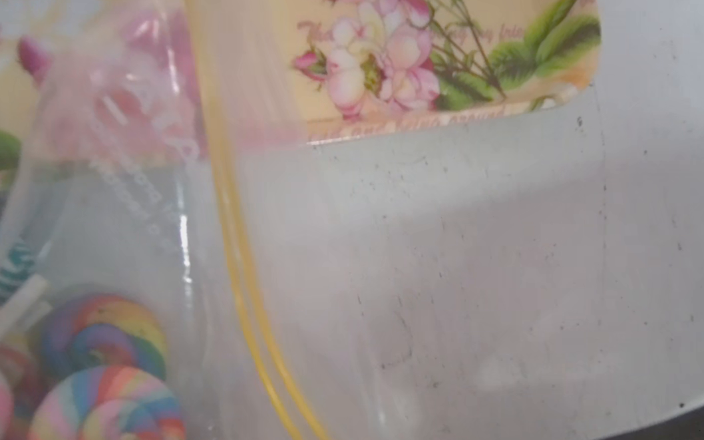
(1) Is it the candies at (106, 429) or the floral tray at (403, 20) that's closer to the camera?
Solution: the candies
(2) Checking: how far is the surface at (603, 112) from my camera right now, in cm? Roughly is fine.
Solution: 16cm
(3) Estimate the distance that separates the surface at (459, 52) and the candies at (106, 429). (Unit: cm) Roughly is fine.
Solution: 13cm
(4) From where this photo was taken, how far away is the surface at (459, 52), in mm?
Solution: 141mm
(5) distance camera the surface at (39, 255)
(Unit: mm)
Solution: 96mm
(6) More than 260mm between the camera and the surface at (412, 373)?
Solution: no
